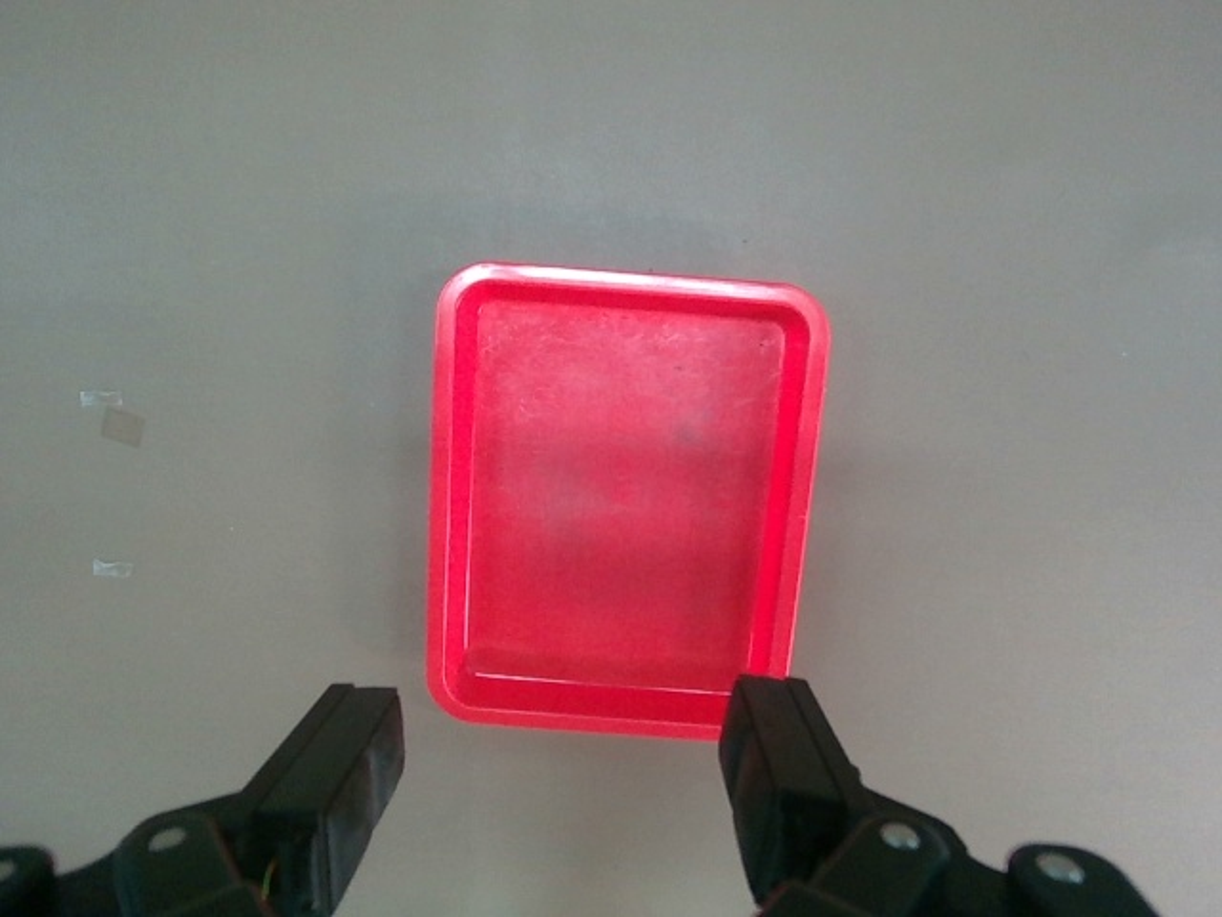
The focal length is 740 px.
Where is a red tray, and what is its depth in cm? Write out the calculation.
Position in the image: (625, 419)
Opposite edges: (603, 730), (636, 276)
Apparent size = sqrt((636 - 603)^2 + (730 - 276)^2) = 455 px
Actual size ≈ 32.7 cm
Depth = focal length * actual size / apparent size = 740 * 32.7 / 455 = 53.2 cm
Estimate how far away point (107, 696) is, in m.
0.582
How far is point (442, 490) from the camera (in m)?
0.517
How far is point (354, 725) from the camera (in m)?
0.165
